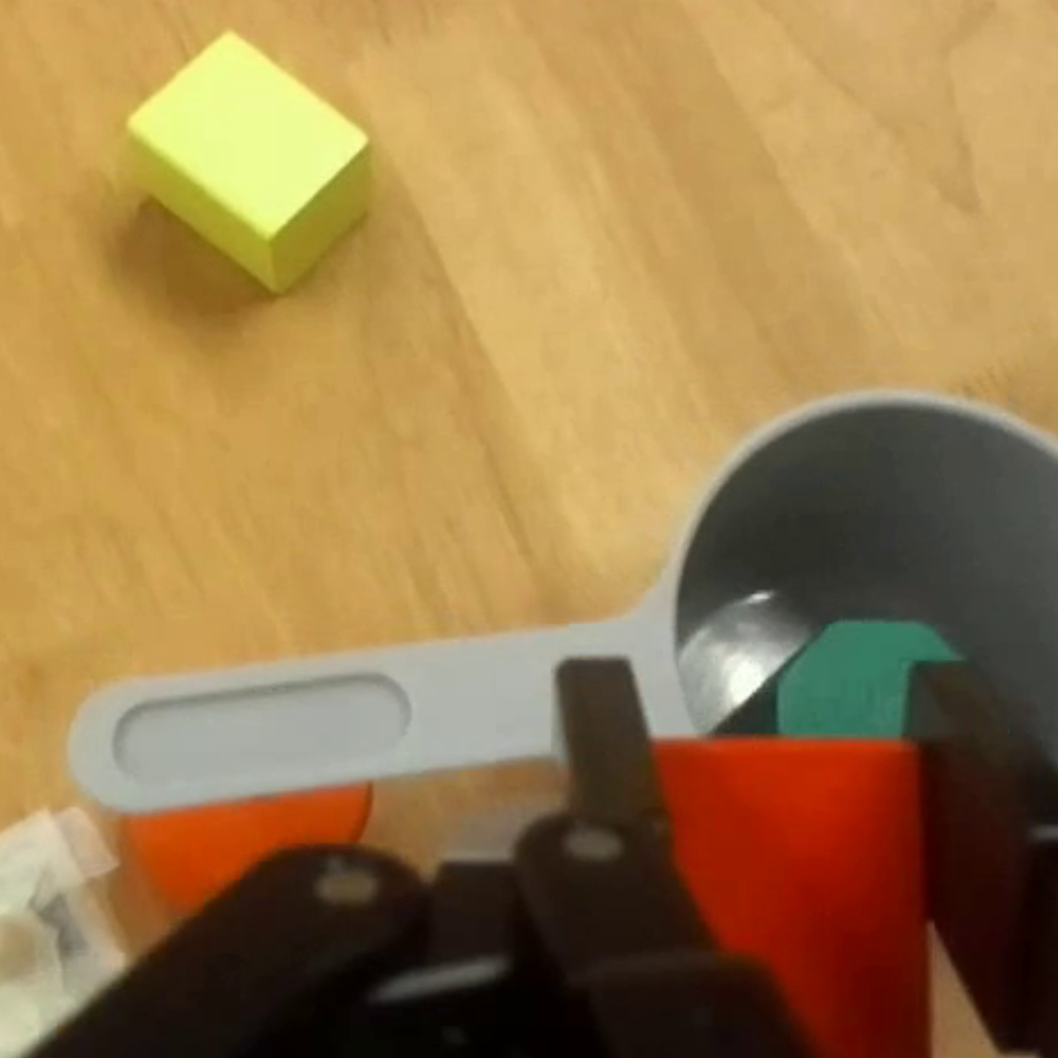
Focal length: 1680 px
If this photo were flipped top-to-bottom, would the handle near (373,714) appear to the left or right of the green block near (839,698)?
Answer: left
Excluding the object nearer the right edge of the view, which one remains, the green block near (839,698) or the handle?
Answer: the handle
